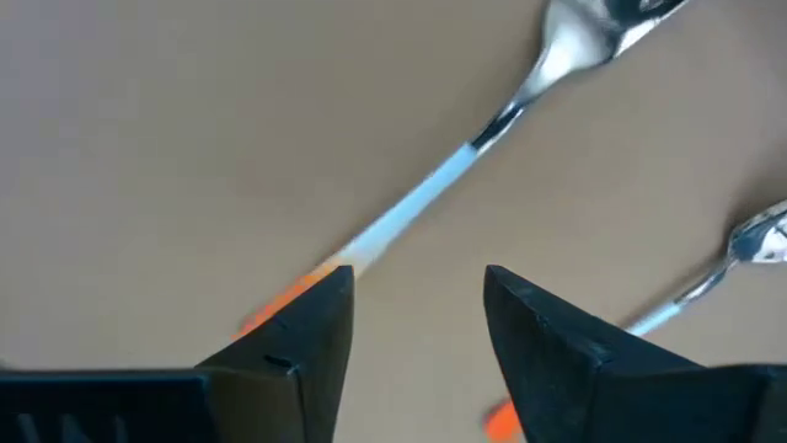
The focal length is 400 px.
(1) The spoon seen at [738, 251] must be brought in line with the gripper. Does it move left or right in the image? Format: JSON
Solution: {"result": "left"}
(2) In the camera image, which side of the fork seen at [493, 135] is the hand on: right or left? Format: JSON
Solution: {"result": "left"}
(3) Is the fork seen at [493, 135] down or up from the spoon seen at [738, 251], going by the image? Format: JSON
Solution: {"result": "up"}
